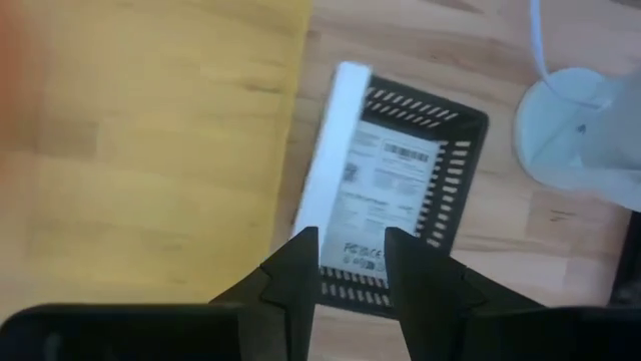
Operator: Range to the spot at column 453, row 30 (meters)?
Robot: 0.267 meters
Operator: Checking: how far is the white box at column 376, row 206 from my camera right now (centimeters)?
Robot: 25.4 centimeters
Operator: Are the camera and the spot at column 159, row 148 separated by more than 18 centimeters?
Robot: yes
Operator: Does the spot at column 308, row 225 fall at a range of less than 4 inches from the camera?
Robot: no
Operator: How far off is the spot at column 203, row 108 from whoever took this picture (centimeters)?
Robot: 24.9 centimeters
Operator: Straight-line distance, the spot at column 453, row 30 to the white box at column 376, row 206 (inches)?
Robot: 6.3 inches
